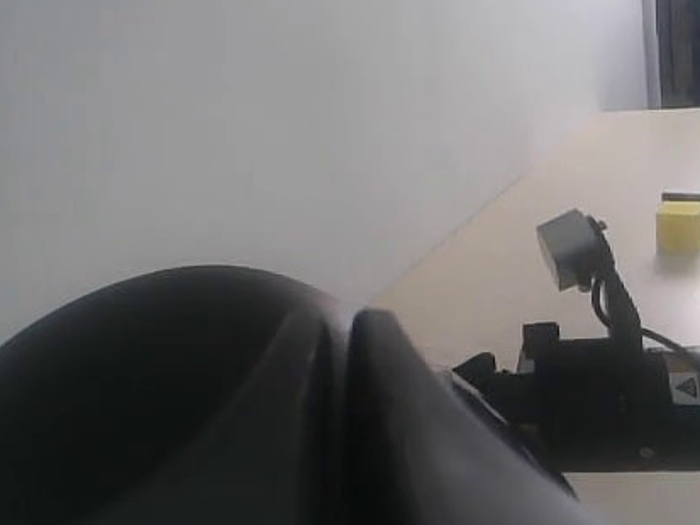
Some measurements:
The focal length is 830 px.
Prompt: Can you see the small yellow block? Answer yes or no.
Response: yes

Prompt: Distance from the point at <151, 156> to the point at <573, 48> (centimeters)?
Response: 118.9

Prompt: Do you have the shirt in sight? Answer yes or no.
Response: no

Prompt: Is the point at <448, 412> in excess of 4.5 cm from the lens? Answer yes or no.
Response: yes

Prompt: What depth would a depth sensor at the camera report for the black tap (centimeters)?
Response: not found

